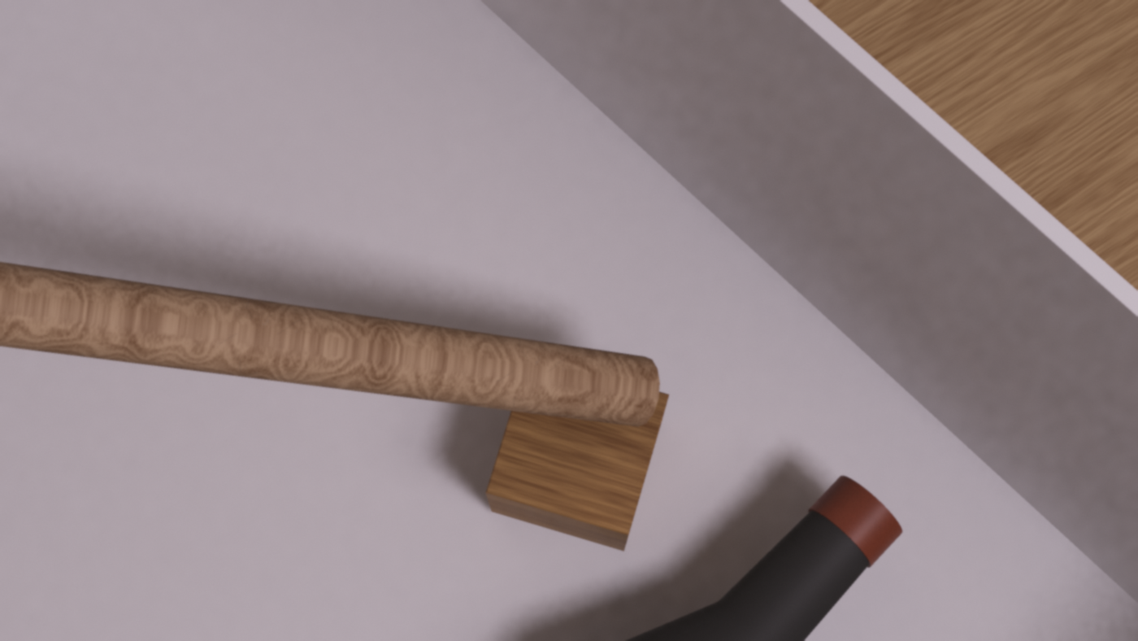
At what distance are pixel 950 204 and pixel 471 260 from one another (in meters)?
0.241

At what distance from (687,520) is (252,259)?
0.199 m

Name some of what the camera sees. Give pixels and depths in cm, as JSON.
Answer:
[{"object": "cube", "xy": [574, 473], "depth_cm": 65.6}]

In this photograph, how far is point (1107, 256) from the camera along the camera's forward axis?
2.401ft

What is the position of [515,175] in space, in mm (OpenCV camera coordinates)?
(-21, -58, 737)

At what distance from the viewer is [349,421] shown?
0.713m

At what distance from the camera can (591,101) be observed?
74.3 cm

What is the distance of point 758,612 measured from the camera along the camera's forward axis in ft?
2.111

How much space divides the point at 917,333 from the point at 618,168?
0.487 feet

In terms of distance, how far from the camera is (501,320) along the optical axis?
72.3 centimetres

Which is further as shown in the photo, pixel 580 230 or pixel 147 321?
pixel 580 230

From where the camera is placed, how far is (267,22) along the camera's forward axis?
752mm

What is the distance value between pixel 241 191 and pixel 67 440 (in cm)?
11.8

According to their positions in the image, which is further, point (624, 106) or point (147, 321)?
point (624, 106)

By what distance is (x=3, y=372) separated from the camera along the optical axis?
28.26 inches

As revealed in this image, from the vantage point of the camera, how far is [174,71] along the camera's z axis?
747mm

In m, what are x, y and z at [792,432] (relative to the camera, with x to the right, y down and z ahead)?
(0.086, 0.043, 0.712)

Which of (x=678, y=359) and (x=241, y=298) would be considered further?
(x=678, y=359)
